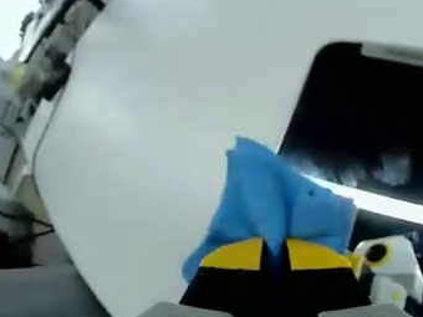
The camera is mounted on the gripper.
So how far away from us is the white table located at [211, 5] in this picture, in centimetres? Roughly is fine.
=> The range from the camera to the white table located at [211, 5] is 27 centimetres.
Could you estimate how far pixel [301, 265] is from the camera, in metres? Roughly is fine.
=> The z-distance from the camera to pixel [301, 265] is 0.09 metres.
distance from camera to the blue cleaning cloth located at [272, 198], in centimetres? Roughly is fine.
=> Measured from the camera, the blue cleaning cloth located at [272, 198] is 12 centimetres away.
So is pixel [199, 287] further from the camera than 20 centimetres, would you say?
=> nope
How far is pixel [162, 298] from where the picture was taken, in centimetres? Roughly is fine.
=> Pixel [162, 298] appears at a camera distance of 16 centimetres.
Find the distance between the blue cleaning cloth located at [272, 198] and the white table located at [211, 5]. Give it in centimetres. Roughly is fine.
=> The distance separating the blue cleaning cloth located at [272, 198] and the white table located at [211, 5] is roughly 25 centimetres.
